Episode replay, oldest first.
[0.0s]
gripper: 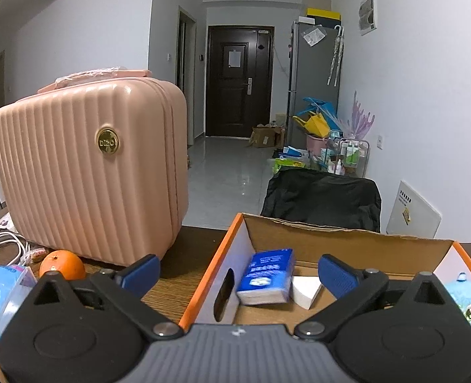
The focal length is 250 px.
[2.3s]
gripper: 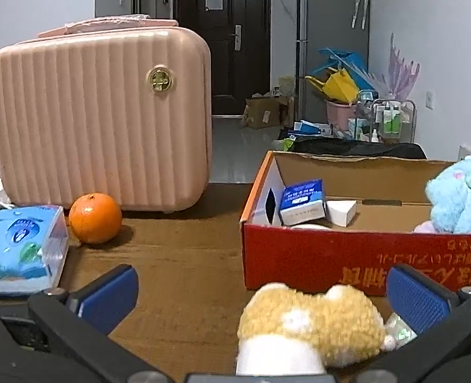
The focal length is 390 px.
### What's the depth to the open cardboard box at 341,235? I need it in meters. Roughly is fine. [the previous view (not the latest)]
0.3 metres

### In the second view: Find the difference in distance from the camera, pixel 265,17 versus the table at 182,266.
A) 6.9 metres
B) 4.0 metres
B

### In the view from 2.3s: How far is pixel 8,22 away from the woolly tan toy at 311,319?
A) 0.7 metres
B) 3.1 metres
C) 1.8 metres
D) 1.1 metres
B

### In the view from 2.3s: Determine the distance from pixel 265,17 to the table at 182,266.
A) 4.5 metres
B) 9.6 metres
A

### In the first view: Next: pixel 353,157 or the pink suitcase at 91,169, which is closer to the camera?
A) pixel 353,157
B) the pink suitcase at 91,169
B

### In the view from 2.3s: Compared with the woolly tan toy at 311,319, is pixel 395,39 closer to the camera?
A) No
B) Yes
A

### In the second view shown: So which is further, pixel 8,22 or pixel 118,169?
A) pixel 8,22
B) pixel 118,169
A

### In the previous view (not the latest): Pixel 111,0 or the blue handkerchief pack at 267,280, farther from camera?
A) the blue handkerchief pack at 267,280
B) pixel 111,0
B

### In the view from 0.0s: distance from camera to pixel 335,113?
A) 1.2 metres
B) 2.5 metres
B

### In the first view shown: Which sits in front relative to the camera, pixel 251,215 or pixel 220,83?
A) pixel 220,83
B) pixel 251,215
B

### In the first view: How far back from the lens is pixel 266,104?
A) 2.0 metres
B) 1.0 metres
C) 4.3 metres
C

